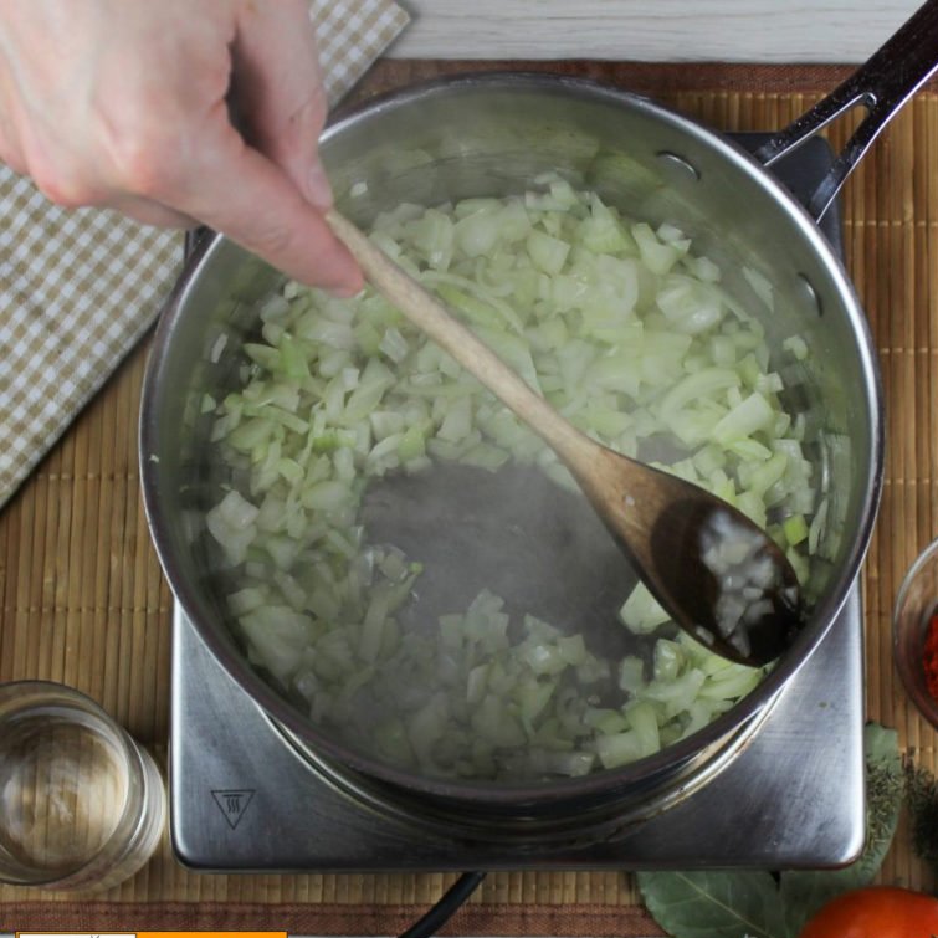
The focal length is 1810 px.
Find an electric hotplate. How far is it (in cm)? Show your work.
Pixel: (707, 826)
Edge pixels: (170, 811), (861, 732)
Size in pixels = √((861 − 170)² + (811 − 732)²) = 696 px
Physical size ≈ 24.6 cm
Distance from the camera = focal length × physical size ÷ size in pixels = 1810 × 24.6 ÷ 696 = 64.0 cm
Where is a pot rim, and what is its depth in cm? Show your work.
Pixel: (593, 779)
Edge pixels: (326, 754), (754, 164)
Size in pixels = √((754 − 326)² + (754 − 164)²) = 729 px
Physical size ≈ 22.7 cm
Distance from the camera = focal length × physical size ÷ size in pixels = 1810 × 22.7 ÷ 729 = 56.4 cm
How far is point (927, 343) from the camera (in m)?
0.726
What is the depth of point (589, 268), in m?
0.664
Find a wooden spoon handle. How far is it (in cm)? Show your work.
Pixel: (464, 346)
Edge pixels: (327, 216), (590, 460)
Size in pixels = √((590 − 327)² + (460 − 216)²) = 359 px
Physical size ≈ 11.4 cm
Distance from the camera = focal length × physical size ÷ size in pixels = 1810 × 11.4 ÷ 359 = 57.5 cm
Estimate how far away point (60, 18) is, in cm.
46.0
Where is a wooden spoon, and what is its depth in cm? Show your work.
Pixel: (630, 498)
Edge pixels: (328, 219), (790, 640)
Size in pixels = √((790 − 328)² + (640 − 219)²) = 625 px
Physical size ≈ 21.2 cm
Distance from the camera = focal length × physical size ÷ size in pixels = 1810 × 21.2 ÷ 625 = 61.4 cm
